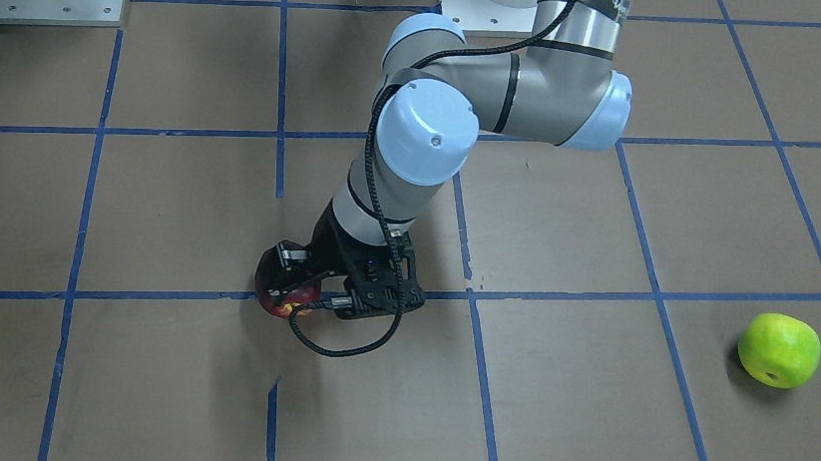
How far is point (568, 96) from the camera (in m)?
0.607
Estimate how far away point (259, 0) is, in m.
1.096
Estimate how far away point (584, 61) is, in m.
0.603
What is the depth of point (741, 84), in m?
1.050
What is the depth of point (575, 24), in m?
0.607
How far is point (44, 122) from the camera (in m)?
0.960
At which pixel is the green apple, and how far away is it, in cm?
(780, 350), 77.4 cm
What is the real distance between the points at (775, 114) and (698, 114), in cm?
11.6
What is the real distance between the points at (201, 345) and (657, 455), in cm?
53.4
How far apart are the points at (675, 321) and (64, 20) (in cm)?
94.8
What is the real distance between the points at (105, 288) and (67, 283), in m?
0.049
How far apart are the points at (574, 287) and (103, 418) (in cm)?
58.4
